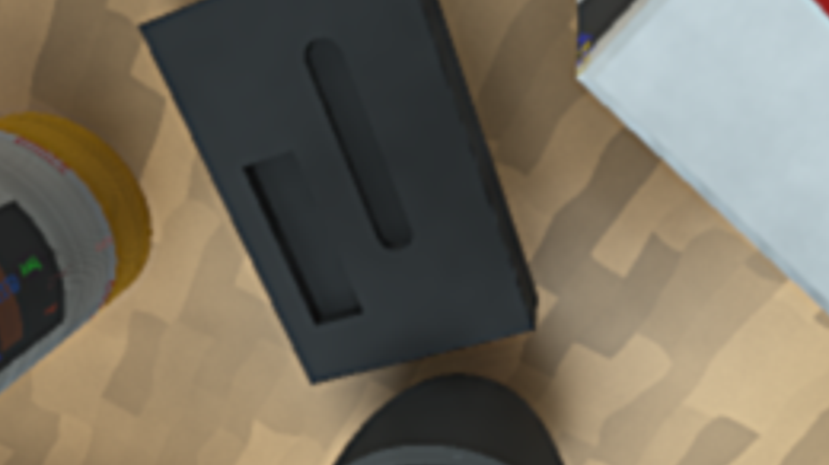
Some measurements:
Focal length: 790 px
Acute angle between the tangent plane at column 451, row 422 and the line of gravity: 4 degrees
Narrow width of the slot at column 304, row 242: 1.0 centimeters
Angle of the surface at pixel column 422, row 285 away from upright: 90 degrees
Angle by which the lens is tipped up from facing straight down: 23 degrees
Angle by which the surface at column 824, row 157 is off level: 0 degrees
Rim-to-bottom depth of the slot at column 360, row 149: 0.3 centimeters
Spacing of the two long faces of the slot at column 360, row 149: 0.7 centimeters
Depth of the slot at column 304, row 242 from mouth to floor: 0.4 centimeters
